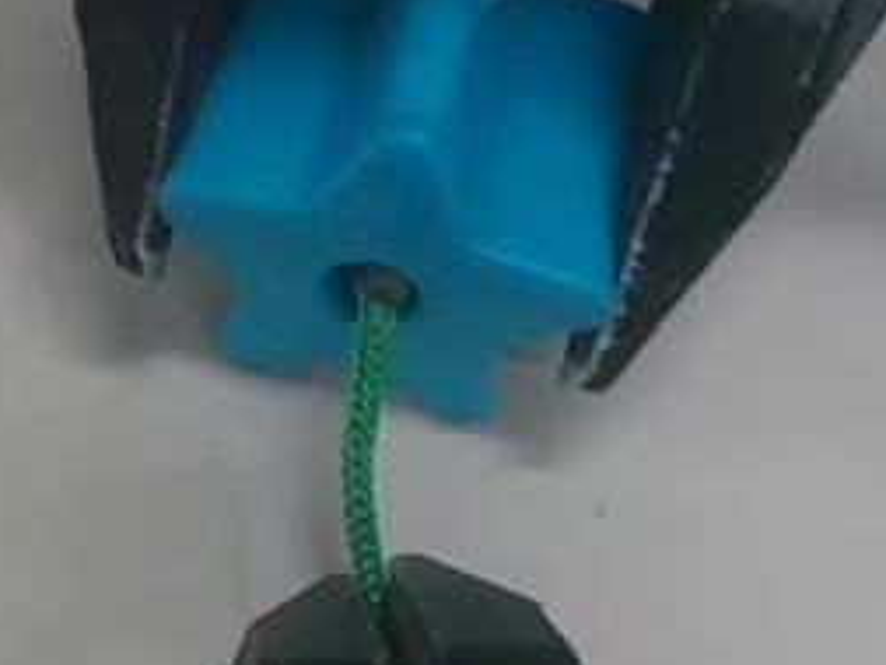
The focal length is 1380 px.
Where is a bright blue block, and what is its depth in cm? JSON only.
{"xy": [414, 141], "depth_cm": 8.7}
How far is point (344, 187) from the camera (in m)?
0.09
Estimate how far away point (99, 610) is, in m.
0.10
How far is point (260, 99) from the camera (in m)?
0.10
